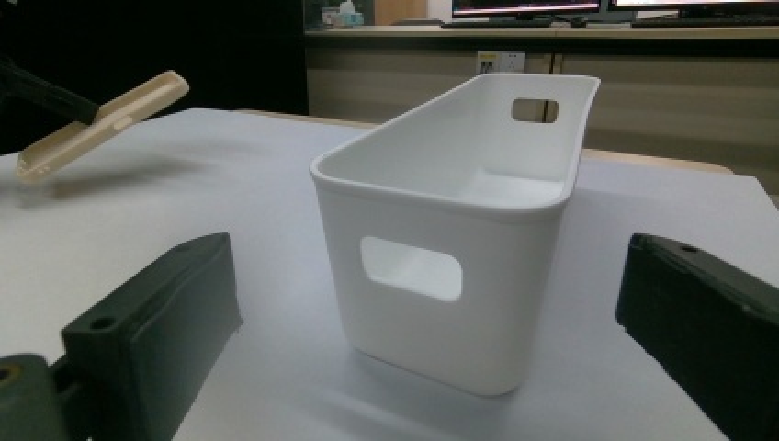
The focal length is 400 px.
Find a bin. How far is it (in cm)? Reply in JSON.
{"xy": [460, 228], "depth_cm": 12.9}
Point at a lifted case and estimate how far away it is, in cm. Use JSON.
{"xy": [98, 125], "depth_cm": 38.9}
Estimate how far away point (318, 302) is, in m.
0.23
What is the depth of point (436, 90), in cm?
158.1
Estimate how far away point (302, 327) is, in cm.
21.7
